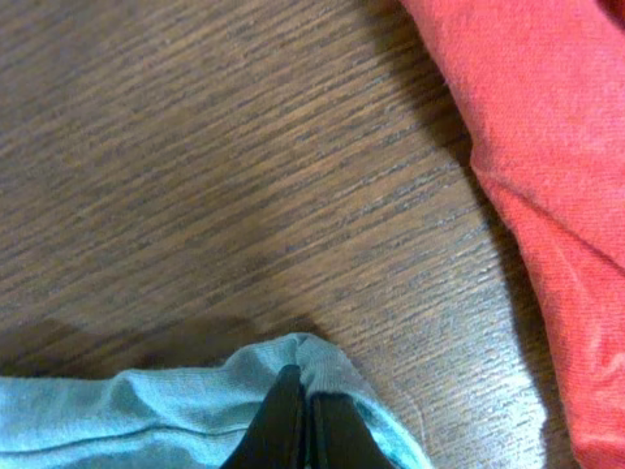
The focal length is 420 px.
- Compute the depth of point (356,317) in camera coordinates.
- It's roughly 9.7 cm from the lens.
- Compute the depth of point (367,314) in camera coordinates.
- It's roughly 9.7 cm from the lens.
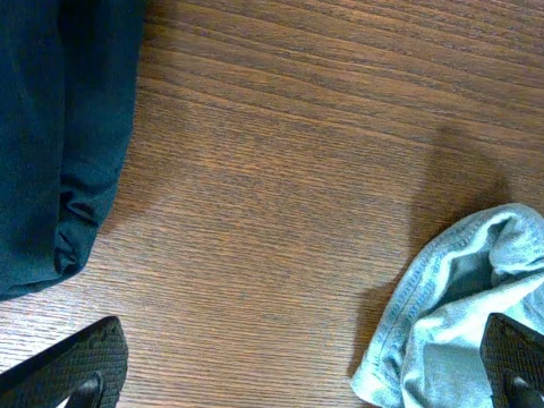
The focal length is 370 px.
- Compute the depth of point (70,392) in camera coordinates.
- It's roughly 7.8 cm from the lens.
- Compute the depth of point (462,261) in camera coordinates.
- It's roughly 14.7 cm from the lens.
